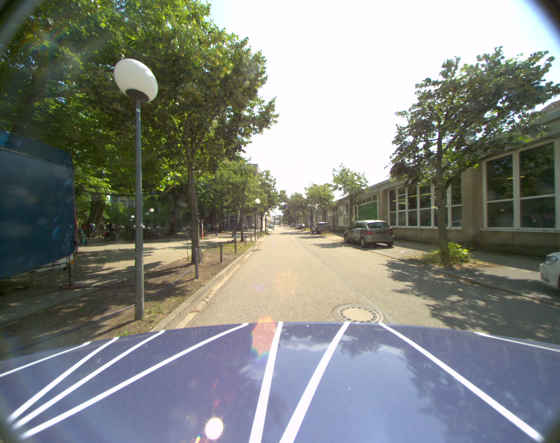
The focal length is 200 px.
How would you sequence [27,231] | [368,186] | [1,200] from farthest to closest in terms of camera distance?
[368,186]
[27,231]
[1,200]

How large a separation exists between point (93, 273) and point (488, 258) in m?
13.9

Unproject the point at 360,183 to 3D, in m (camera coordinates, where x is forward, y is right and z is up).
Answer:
(16.00, 6.42, 3.30)

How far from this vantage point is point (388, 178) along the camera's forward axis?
9054 mm

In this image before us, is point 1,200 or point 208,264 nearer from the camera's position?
point 1,200

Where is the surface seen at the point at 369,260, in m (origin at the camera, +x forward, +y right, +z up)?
(8.14, 3.66, -1.54)

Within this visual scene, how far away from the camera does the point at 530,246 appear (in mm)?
7125

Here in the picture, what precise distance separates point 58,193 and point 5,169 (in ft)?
2.72

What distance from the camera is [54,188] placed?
409 centimetres

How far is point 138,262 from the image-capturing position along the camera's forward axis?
7945 mm

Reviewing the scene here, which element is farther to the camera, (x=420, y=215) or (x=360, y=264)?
(x=420, y=215)

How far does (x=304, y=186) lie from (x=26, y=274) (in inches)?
1307

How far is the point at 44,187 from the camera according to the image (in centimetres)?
389

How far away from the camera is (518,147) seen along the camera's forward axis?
7.13m

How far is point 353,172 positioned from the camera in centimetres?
1670

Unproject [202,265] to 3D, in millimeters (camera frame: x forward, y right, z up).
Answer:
(7476, -2983, -1565)

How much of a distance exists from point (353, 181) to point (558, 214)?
38.1 ft

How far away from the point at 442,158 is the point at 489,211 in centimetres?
461

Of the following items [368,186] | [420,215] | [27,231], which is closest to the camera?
[27,231]

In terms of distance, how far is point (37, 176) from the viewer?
12.4 feet

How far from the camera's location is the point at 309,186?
34.2m

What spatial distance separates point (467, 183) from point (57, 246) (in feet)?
47.0

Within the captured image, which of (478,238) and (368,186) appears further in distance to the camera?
(368,186)
